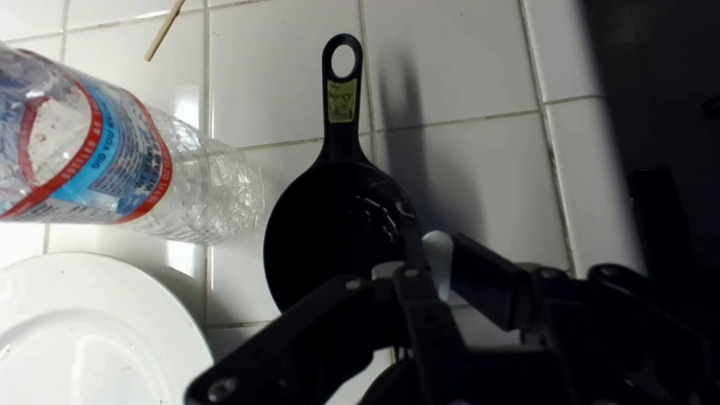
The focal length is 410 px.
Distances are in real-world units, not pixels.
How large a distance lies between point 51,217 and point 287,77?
0.582ft

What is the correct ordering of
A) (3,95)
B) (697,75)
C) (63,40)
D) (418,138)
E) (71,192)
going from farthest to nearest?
(697,75), (63,40), (418,138), (71,192), (3,95)

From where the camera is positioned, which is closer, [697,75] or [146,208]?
[146,208]

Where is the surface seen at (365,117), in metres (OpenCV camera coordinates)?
(0.001, -0.057, 0.267)

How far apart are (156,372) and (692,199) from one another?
49.65 inches

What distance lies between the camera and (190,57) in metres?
0.295

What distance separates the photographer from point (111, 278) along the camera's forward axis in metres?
0.242

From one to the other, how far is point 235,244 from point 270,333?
0.566ft

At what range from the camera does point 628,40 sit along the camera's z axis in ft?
3.967

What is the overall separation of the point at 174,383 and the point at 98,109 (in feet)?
0.535

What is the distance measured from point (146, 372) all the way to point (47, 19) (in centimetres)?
28.0

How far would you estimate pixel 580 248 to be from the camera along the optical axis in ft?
0.758

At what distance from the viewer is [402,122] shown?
262 mm

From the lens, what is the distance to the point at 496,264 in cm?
13.2

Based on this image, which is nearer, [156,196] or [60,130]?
[60,130]

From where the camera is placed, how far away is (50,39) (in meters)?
0.314

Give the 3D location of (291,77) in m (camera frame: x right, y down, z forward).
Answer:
(-0.049, -0.087, 0.280)

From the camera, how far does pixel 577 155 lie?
0.796ft

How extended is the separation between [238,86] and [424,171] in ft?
0.462

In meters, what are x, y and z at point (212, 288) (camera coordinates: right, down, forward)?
(-0.093, 0.051, 0.254)

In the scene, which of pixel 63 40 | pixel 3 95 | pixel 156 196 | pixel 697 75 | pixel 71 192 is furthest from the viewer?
pixel 697 75

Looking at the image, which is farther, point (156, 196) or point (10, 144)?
point (156, 196)

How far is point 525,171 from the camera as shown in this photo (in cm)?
24.5
